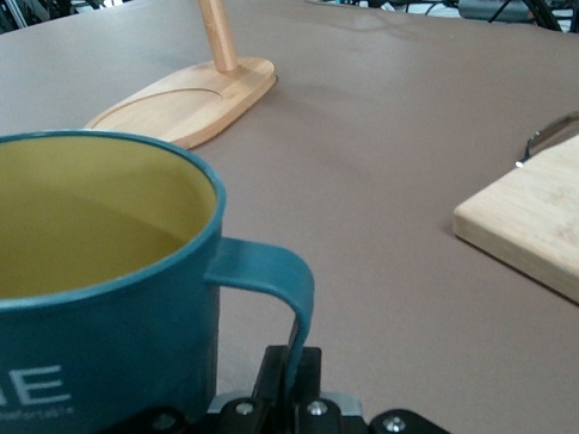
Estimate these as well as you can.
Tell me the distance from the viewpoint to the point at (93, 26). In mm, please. 886 mm.
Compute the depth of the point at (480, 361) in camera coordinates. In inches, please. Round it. 7 in.
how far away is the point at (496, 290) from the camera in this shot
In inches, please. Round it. 8 in.
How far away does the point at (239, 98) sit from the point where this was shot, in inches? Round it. 17 in.
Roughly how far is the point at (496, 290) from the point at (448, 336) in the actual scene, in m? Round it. 0.04 m.
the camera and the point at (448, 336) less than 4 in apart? No.
